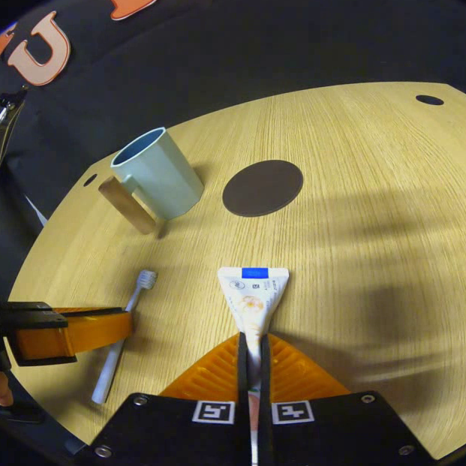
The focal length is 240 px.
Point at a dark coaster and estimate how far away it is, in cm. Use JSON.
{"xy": [263, 186], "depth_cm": 25.6}
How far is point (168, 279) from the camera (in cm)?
22.3
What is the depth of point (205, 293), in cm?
19.9
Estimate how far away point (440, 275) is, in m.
0.135
